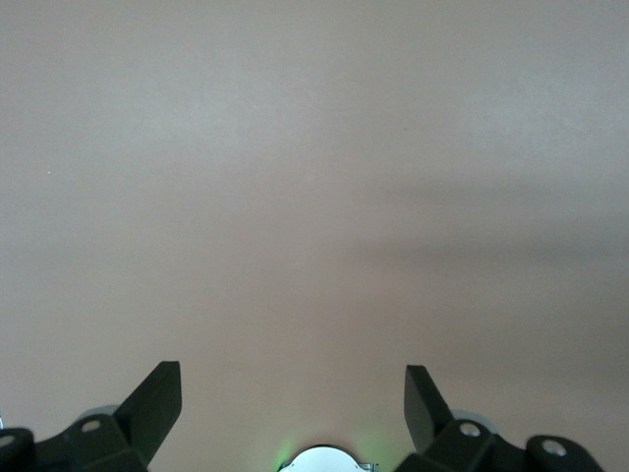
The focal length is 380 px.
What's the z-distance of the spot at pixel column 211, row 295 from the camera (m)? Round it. 0.68 m from the camera.
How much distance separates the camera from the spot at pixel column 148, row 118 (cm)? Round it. I'd say 61 cm.
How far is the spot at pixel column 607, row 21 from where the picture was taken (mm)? 562 mm.
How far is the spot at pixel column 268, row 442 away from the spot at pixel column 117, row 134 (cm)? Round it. It's about 63 cm.
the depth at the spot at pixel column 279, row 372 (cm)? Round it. That's 71 cm.
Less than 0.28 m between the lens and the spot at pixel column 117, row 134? no
